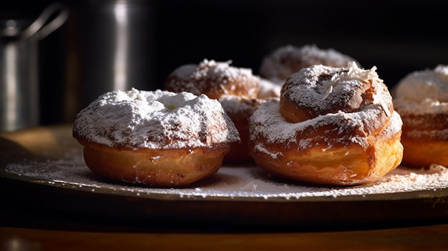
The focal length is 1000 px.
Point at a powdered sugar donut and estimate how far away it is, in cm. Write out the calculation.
Location: (154, 136)
Endpoints: (73, 134), (239, 139)
Apparent span = sqrt((239 - 73)^2 + (139 - 134)^2) = 166 px
True span ≈ 9.0 cm
Distance from the camera = focal length * true span / apparent span = 1000 * 9.0 / 166 = 54.2 cm
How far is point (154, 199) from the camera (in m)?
0.484
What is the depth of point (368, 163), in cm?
54.4
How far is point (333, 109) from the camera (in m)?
0.548
